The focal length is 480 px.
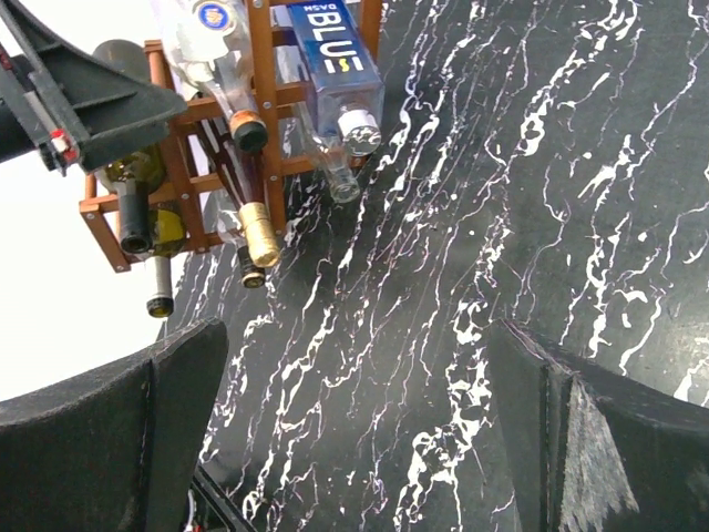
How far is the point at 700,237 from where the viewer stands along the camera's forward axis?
13.35 inches

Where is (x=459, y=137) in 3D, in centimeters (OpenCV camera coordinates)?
(11.4, -13.9, 51.7)

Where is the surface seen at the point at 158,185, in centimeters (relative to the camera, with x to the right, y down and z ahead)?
(-21.4, -8.8, 54.2)

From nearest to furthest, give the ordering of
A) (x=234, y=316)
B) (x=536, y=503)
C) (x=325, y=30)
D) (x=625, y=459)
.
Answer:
(x=625, y=459), (x=536, y=503), (x=325, y=30), (x=234, y=316)

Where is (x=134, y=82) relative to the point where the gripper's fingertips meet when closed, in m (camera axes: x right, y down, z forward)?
(-0.155, -0.148, 0.196)

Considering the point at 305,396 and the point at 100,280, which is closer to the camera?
the point at 305,396

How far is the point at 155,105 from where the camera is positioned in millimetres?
352

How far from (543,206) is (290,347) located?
1.155 ft

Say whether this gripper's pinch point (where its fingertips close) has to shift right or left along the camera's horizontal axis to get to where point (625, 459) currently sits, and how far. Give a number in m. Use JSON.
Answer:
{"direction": "right", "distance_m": 0.038}

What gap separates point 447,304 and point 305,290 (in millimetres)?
215

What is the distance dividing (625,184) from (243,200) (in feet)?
1.18

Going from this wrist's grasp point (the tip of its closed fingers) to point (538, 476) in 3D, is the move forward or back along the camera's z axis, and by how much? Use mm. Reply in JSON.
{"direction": "back", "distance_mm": 48}

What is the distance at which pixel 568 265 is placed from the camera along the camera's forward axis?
0.40 m

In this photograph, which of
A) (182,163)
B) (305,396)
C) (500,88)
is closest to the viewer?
(500,88)

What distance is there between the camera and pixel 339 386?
0.55m

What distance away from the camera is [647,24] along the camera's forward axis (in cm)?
40.5

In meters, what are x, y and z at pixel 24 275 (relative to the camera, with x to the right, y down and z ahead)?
(-0.498, 0.014, 0.751)

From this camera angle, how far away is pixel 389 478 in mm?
471

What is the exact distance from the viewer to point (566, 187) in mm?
420

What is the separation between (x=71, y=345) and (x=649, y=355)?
2.768ft

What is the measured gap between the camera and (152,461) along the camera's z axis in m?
0.10

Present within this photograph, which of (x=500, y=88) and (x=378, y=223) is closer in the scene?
(x=500, y=88)

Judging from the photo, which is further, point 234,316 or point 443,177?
point 234,316

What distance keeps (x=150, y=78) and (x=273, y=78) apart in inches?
7.60

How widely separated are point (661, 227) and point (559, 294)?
9.3cm

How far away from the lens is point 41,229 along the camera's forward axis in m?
0.75

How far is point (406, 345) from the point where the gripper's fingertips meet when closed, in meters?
0.36
